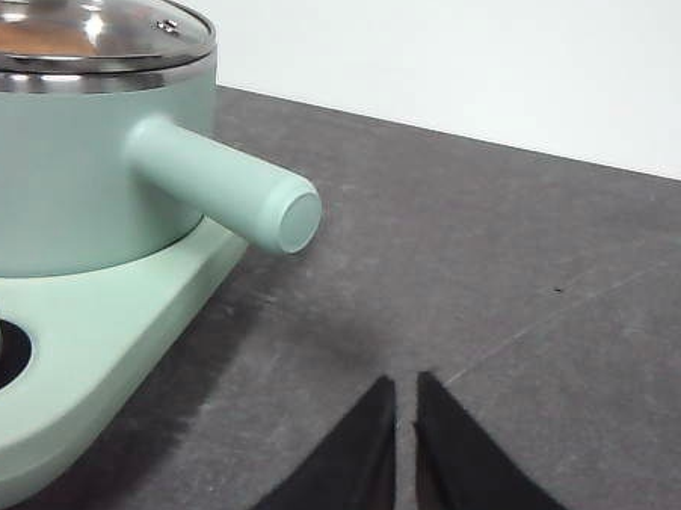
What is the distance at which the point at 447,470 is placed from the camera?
87mm

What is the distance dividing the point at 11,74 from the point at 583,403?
304mm

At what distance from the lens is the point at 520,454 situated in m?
0.32

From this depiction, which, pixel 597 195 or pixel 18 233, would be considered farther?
pixel 597 195

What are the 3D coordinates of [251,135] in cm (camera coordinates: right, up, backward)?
(-8.2, 11.1, -63.5)

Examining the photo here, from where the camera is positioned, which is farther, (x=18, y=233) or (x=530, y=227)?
(x=530, y=227)

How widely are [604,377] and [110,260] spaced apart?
267mm

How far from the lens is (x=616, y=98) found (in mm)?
666

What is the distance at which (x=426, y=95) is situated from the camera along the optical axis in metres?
0.71

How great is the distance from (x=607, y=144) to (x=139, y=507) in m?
0.59

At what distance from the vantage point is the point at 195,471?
0.953ft

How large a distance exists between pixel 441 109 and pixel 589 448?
46.1cm

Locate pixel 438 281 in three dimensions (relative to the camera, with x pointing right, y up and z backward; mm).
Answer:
(65, -18, -449)

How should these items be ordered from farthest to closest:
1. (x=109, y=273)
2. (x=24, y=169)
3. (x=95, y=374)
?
1. (x=109, y=273)
2. (x=24, y=169)
3. (x=95, y=374)

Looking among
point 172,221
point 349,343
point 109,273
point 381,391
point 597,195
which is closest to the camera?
point 381,391

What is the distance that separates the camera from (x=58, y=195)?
285 millimetres

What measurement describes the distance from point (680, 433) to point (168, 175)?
0.926 feet

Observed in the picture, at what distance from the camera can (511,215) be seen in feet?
1.83

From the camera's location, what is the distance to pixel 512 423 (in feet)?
1.10

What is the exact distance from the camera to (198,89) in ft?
1.03

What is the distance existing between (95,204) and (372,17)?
469 mm

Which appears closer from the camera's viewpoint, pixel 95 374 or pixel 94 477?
pixel 95 374

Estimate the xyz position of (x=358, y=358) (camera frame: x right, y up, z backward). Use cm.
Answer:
(1.0, -5.6, -36.7)
